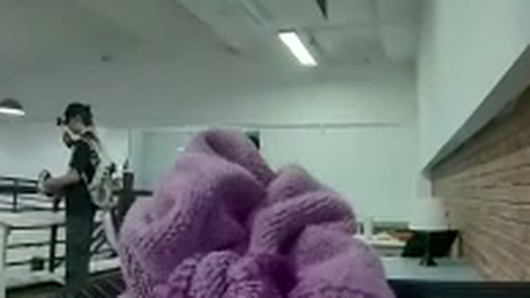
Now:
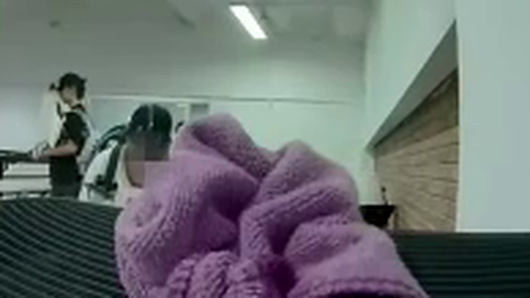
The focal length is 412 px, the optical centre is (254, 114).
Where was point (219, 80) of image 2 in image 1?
[270, 107]
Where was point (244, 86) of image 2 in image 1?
[295, 112]
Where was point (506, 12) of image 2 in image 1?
out of view
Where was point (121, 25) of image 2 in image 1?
[171, 58]
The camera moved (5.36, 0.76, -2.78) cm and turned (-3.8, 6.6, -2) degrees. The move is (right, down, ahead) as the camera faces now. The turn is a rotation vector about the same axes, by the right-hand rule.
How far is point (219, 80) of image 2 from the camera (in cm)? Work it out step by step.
Match in image 1: (270, 107)
Lens distortion: small
Corrected for the turn = (270, 107) rotated by (3.8, -6.6, 2) degrees = (223, 79)
Disparity in x = 223 - 219 = 4 px, too small to triangulate
Depth by eye ≈ 530.5 cm
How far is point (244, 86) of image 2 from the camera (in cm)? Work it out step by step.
Match in image 1: (295, 112)
Lens distortion: small
Corrected for the turn = (295, 112) rotated by (3.8, -6.6, 2) degrees = (248, 85)
Disparity in x = 248 - 244 = 4 px, too small to triangulate
Depth by eye ≈ 529.5 cm
